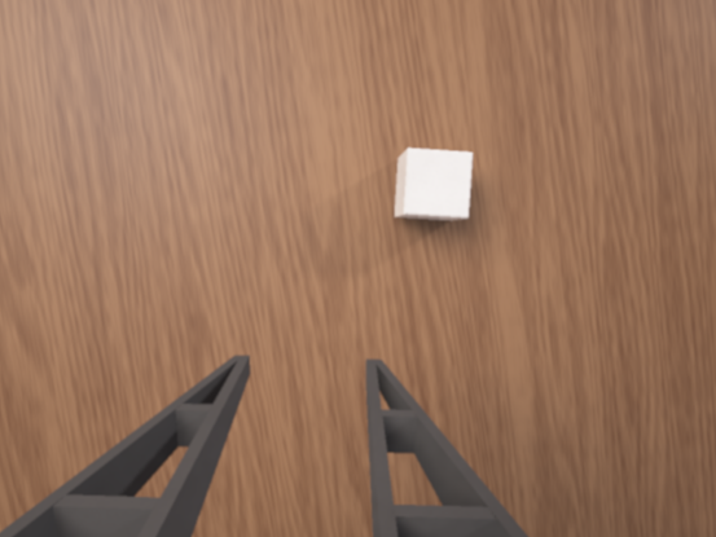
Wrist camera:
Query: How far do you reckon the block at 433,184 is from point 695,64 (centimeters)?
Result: roughly 15.4 centimeters
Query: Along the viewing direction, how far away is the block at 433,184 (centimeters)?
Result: Estimated at 21.4 centimeters.
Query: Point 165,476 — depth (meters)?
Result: Looks like 0.241 meters.
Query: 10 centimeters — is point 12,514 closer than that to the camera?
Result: No.
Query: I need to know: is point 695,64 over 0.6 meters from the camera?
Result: No.
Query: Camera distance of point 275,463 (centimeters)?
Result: Estimated at 24.4 centimeters.
